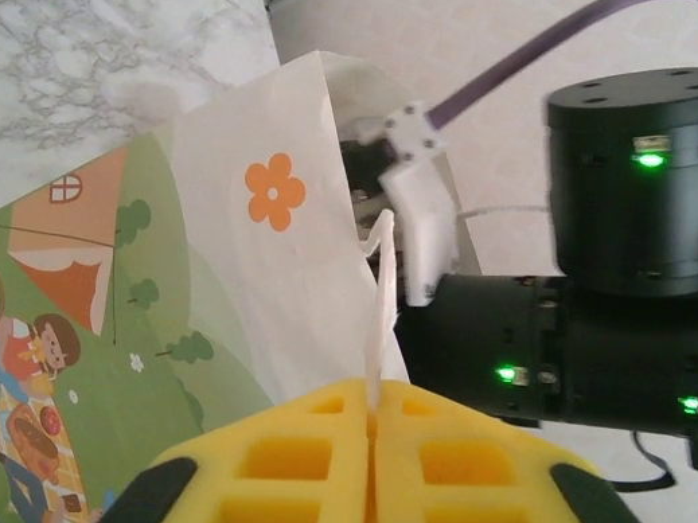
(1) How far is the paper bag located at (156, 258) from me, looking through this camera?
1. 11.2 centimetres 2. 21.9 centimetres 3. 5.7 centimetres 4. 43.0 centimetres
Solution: 2
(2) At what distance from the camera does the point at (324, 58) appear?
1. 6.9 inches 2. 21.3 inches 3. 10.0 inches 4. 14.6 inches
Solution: 1
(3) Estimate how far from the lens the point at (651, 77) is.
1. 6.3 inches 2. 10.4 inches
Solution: 1
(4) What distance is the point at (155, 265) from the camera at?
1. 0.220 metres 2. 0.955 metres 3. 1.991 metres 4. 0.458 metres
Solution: 1
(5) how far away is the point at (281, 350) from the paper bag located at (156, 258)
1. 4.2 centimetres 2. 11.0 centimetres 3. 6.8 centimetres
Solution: 3
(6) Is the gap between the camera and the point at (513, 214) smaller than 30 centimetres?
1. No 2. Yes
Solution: 1
